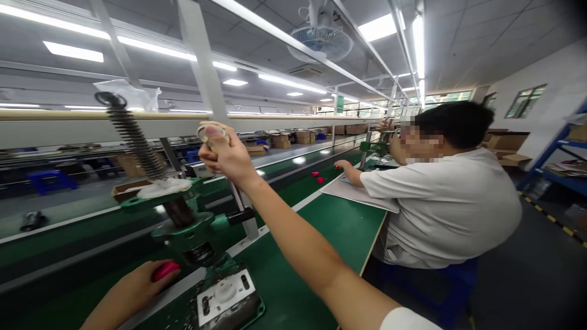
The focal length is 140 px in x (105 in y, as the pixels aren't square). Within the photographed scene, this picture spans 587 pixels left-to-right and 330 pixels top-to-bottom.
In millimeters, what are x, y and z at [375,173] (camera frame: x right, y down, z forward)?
(365, 51, 628)

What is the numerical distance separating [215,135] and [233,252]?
18.30 inches

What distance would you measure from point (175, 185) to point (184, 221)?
0.231ft

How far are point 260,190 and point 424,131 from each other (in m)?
0.66

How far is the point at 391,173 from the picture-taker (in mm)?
579

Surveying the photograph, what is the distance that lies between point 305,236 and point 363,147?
906mm

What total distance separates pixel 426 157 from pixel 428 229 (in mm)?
380

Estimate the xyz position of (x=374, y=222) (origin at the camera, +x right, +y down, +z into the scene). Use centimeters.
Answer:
(31.2, 29.6, 54.3)

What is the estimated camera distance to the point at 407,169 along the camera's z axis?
1.807 ft

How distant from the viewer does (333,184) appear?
33.89 inches

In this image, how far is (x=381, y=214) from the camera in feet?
1.91

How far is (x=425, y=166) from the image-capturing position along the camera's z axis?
1.709 feet

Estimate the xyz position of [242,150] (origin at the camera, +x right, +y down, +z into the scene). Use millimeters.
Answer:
(-86, -32, 248)

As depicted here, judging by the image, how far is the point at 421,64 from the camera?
1102mm

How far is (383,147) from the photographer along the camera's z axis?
2.854ft

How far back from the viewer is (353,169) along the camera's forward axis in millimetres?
840

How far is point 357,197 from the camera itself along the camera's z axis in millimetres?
693
